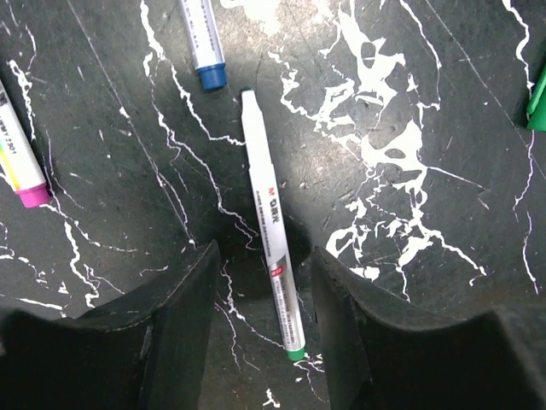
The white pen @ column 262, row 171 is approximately 1 cm in width.
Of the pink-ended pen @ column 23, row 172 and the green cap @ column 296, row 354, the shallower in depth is the pink-ended pen.
